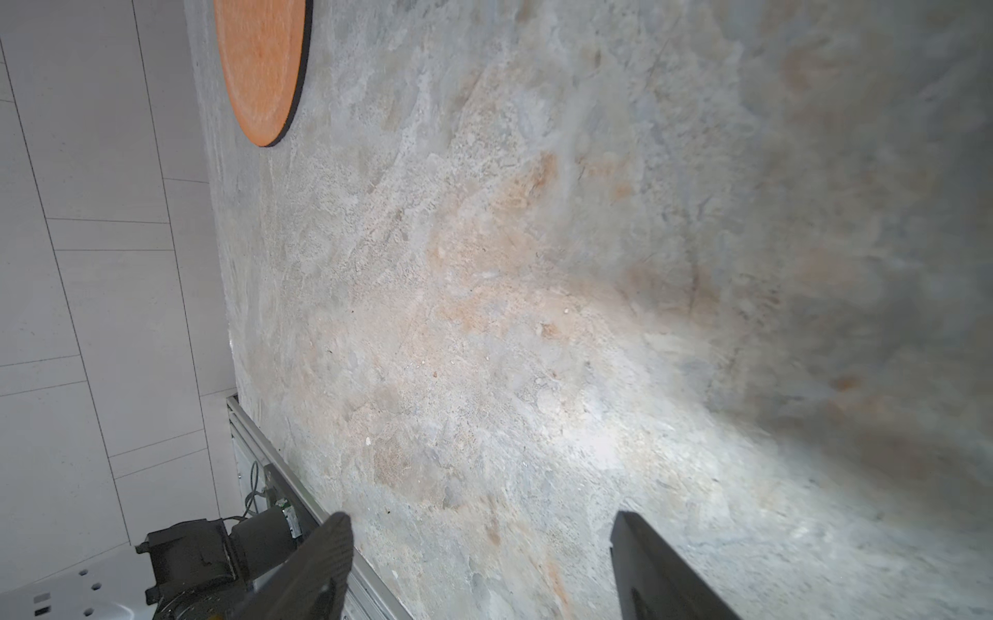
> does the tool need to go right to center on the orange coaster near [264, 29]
no
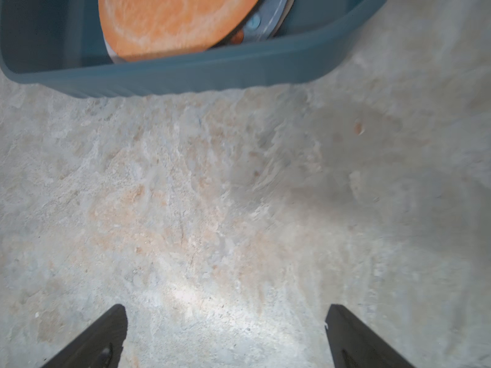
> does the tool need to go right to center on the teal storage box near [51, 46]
no
